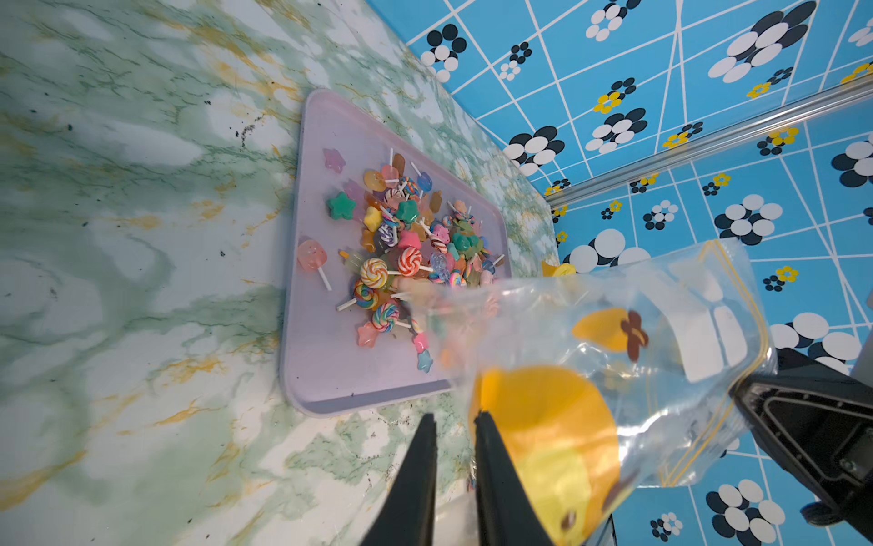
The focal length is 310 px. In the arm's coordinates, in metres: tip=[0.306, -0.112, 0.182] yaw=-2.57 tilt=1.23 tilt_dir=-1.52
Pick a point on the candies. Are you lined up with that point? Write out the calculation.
Candies: pixel (405, 242)
Where the gripper would land, going straight down: (220, 432)
Offset right in the image: about 0.096 m
Offset up in the image: about 0.152 m
Image right, in the arm's axes = (cos(yaw), sin(yaw)) = (cos(-2.57), sin(-2.57)) = (-0.841, -0.541)
Image up, in the arm's axes = (-sin(yaw), cos(yaw)) = (0.541, -0.841)
Move = offset right * image right + offset up * image up = 0.096 * (-0.841, -0.541) + 0.152 * (0.541, -0.841) = (0.001, -0.180) m
New position = tip + move = (0.306, -0.112) + (0.001, -0.180) = (0.307, -0.292) m
Distance to move = sqrt(0.001^2 + (-0.180)^2) = 0.180 m
Lined up (within 0.02 m)? 0.180 >= 0.02, so no
